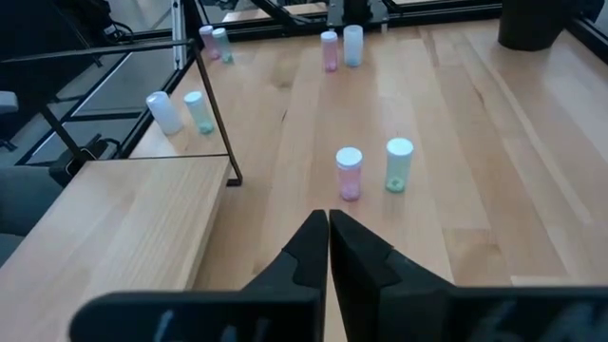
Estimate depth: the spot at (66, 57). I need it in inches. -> 11.4 inches
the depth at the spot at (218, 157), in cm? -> 36.7 centimetres
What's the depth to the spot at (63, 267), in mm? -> 287 millimetres
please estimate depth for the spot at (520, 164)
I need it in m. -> 0.356 metres
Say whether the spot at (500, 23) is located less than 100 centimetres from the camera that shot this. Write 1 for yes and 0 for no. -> 1
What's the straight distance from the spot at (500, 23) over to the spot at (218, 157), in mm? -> 539 millimetres
